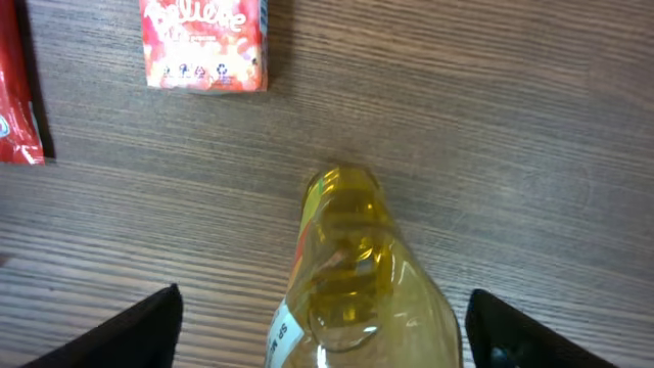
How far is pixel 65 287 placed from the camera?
21.0cm

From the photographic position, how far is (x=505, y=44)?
17.0 centimetres

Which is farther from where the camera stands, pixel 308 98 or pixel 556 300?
pixel 556 300

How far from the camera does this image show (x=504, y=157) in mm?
184

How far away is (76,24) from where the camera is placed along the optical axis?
6.76 inches

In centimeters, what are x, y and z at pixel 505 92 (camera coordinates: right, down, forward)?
(9.7, -4.8, 17.6)

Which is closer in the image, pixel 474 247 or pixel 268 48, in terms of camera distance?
pixel 268 48

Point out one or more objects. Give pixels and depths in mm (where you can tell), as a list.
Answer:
- bench [531, 144]: 182 mm
- pink carton [205, 46]: 147 mm
- yellow bottle [347, 245]

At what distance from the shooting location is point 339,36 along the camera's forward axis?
0.171 metres

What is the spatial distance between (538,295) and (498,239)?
0.048m

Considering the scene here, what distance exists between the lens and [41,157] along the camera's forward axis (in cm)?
18.4

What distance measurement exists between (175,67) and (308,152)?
3.05 inches

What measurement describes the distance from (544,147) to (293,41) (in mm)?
149

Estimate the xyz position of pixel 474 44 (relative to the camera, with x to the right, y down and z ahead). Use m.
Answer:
(0.078, -0.072, 0.171)

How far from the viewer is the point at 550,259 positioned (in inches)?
7.82

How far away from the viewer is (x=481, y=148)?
7.22 inches
